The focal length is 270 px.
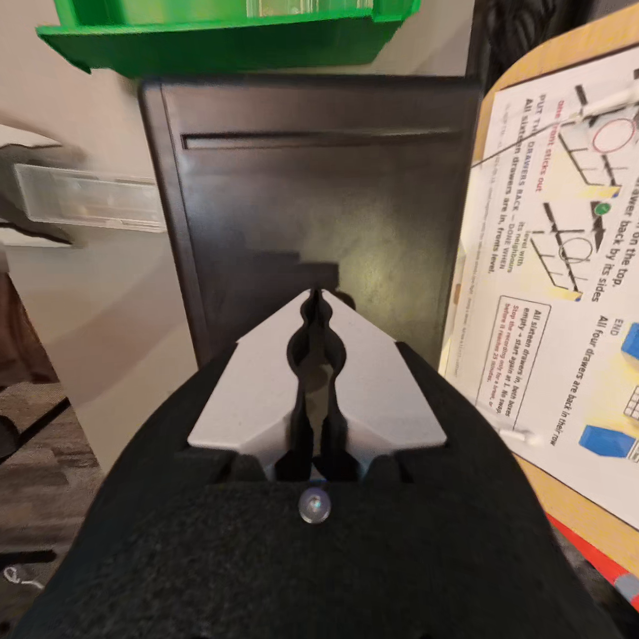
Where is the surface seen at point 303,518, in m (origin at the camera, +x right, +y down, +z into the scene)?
(-0.003, 0.036, 0.048)

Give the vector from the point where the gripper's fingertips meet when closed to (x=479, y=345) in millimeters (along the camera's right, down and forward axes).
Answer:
(147, 39, 92)

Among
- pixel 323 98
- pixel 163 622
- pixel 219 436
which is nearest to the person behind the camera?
pixel 163 622

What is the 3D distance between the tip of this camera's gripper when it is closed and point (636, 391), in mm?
211

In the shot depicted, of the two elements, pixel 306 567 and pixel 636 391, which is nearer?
pixel 306 567

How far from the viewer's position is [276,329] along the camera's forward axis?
102mm

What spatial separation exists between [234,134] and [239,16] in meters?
0.263

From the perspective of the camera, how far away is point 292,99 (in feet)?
0.404

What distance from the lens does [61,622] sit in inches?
1.48

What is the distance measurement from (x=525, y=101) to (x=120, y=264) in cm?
44.3

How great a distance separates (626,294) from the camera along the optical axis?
0.164m

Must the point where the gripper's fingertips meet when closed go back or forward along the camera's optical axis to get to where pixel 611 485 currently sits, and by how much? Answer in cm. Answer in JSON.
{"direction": "forward", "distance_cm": 3.9}

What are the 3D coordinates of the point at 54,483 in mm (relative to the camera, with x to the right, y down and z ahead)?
(-1332, 823, 1346)

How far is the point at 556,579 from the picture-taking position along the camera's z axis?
0.144 feet

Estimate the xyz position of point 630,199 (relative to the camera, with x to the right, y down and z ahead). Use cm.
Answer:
(17.9, -6.9, 15.4)

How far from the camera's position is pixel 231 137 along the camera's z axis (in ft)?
0.416

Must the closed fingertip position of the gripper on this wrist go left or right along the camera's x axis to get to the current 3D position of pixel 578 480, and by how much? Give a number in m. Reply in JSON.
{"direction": "right", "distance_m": 0.201}

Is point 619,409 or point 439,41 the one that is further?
point 439,41

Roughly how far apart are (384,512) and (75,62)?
0.398m

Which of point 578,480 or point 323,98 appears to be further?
point 578,480

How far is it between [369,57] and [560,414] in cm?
37.0

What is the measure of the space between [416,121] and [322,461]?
0.702 feet

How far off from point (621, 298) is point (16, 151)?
575mm

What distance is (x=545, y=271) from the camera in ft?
0.633

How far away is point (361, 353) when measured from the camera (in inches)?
3.58

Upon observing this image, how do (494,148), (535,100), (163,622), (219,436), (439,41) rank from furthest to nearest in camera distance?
(439,41)
(494,148)
(535,100)
(219,436)
(163,622)

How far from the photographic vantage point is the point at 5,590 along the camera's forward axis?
1.650 m
